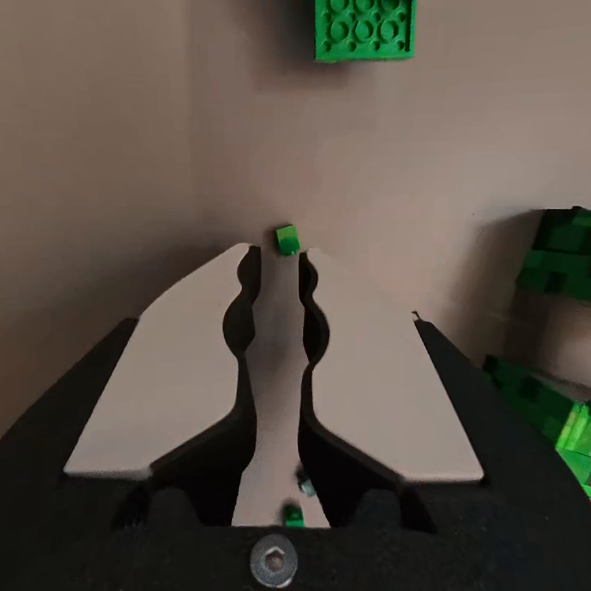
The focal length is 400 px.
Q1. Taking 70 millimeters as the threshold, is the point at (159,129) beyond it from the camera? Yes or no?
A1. yes

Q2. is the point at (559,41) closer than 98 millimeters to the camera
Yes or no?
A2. no

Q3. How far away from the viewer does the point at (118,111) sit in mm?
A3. 145 millimeters

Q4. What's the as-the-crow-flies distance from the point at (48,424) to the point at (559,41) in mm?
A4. 212 millimeters

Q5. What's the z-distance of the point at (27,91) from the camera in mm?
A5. 140 millimeters

